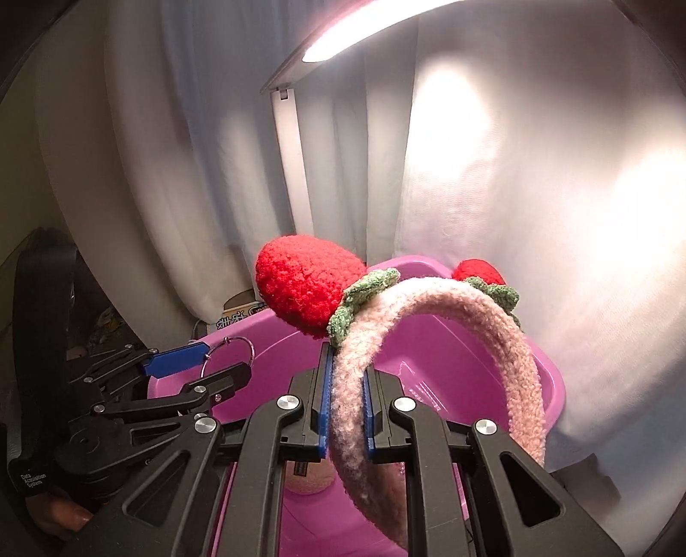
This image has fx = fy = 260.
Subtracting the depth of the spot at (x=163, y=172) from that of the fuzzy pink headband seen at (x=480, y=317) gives -20.9 cm.
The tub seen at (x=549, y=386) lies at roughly 16.9 cm from the camera.
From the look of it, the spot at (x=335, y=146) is 40.2 cm from the camera.
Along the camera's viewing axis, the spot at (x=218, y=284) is 53.6 cm out.
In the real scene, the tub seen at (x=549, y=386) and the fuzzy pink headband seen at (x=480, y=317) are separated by 14.8 cm, point to point.
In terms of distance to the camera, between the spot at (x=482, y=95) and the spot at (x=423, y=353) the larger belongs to the spot at (x=423, y=353).
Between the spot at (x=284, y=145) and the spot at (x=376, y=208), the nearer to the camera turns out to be the spot at (x=284, y=145).
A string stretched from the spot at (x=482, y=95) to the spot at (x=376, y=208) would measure 28.1 cm.
